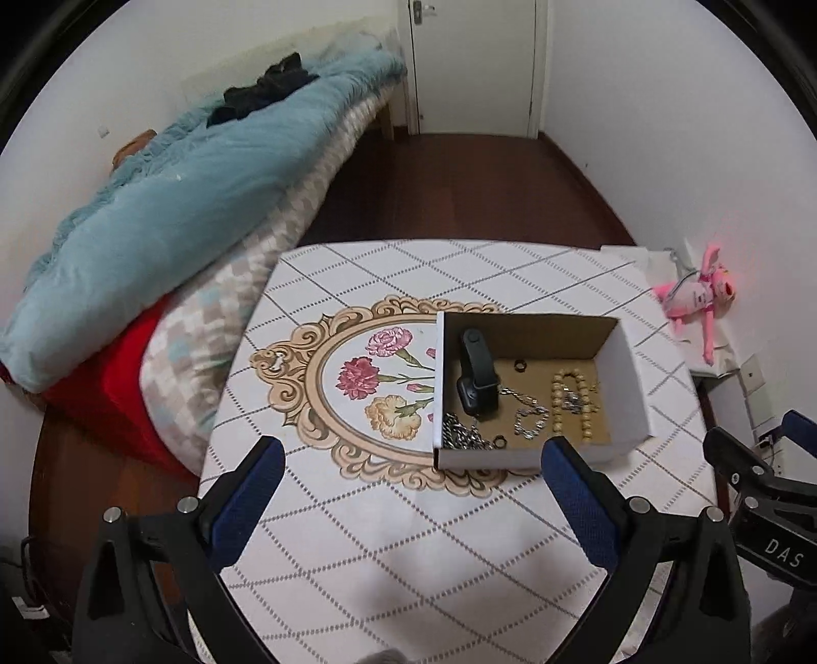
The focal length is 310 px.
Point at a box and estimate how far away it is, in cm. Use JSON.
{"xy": [628, 378], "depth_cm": 23.1}
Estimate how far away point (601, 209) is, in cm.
119.0
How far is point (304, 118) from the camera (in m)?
0.548
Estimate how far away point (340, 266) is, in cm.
41.1
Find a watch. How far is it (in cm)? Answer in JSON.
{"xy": [478, 378], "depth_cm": 25.2}
